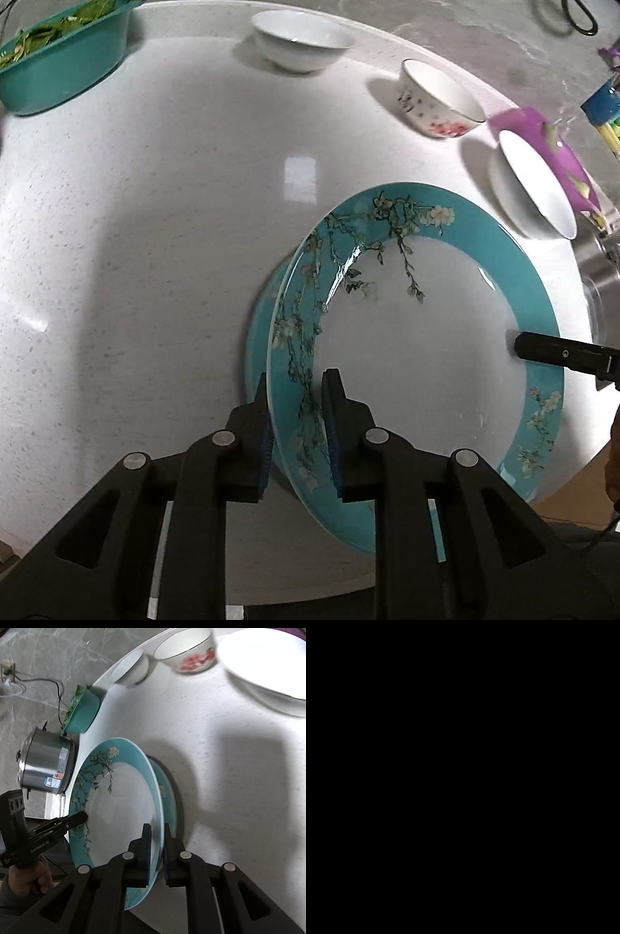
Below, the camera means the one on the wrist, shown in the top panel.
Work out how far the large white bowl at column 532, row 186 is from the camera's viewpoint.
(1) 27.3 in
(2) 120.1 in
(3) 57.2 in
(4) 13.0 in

4

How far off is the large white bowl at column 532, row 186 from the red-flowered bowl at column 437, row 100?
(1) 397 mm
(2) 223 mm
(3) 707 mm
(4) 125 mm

2

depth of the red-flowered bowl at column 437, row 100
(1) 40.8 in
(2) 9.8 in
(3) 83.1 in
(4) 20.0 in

2

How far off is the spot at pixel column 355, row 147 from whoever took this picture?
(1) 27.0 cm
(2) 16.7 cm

1

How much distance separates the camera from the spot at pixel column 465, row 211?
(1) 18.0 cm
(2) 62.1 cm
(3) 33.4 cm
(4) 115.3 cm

1

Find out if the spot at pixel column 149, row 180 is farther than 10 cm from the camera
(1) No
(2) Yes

2

